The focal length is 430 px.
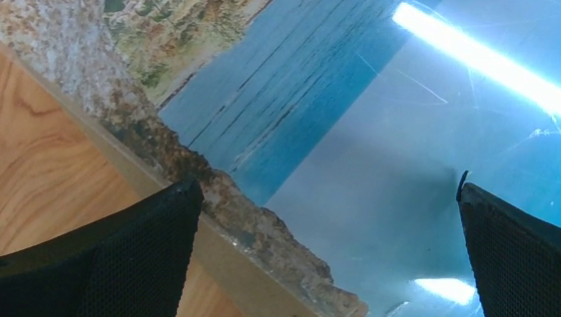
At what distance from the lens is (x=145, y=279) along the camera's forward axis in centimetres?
11.3

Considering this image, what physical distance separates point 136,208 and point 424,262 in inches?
4.04

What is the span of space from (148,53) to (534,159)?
0.475ft

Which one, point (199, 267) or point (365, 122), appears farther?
point (199, 267)

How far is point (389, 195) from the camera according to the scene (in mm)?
156

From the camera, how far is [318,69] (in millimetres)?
152

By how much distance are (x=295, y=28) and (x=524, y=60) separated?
0.081m

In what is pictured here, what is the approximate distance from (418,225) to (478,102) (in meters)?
0.050

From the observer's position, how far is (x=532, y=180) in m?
0.147

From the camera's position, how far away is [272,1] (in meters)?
0.150

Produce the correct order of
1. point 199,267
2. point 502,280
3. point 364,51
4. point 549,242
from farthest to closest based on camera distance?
point 199,267 > point 364,51 > point 502,280 > point 549,242

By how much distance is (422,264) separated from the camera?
0.518ft

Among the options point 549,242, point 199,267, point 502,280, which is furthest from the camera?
point 199,267

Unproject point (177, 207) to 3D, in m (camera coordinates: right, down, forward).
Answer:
(-0.030, 0.015, 0.133)

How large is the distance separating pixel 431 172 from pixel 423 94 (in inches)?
1.13

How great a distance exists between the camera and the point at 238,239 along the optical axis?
0.167m

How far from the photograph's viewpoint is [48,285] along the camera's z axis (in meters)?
0.077

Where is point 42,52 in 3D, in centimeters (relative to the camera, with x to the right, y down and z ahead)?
(-8.7, -3.9, 16.6)

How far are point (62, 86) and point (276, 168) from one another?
8.4cm

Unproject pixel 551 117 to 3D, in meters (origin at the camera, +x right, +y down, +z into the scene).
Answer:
(0.096, -0.015, 0.142)

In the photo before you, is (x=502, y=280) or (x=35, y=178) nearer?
(x=502, y=280)

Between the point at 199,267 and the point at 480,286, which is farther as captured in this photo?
the point at 199,267

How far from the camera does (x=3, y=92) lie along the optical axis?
17.4 centimetres
